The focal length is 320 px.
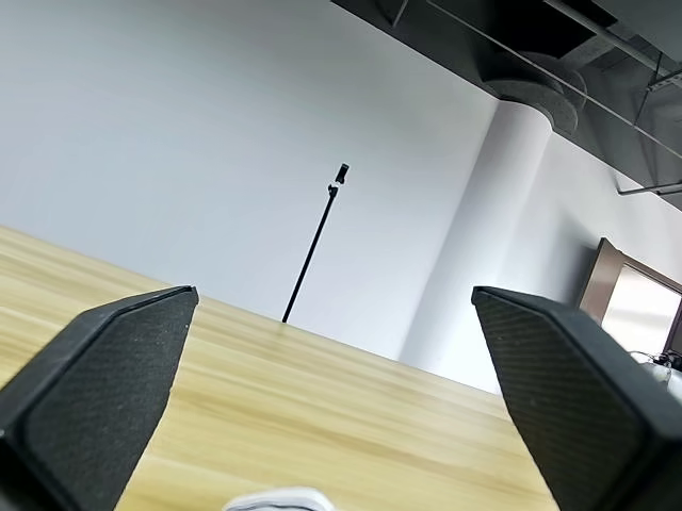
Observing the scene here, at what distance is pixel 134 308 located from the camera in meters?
0.072

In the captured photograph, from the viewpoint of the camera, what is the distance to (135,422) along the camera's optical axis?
0.234 feet

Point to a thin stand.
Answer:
(313, 240)

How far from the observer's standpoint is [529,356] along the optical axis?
7.2 cm

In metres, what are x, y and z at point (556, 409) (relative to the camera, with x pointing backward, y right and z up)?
(-0.065, 0.043, -0.027)

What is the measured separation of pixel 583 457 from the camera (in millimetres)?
58

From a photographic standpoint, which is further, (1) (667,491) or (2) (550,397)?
(2) (550,397)

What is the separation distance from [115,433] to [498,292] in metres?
0.093

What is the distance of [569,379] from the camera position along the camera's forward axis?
0.061 m

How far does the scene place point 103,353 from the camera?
0.201 ft

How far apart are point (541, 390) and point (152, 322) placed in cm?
8.9

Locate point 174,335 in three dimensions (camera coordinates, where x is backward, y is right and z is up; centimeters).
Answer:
(-8.8, -4.5, -1.7)

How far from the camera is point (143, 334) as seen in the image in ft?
0.243

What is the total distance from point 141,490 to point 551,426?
0.271 m

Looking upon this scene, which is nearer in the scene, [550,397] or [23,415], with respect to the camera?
[23,415]

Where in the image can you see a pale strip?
[275, 498]

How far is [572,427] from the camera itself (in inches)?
2.39
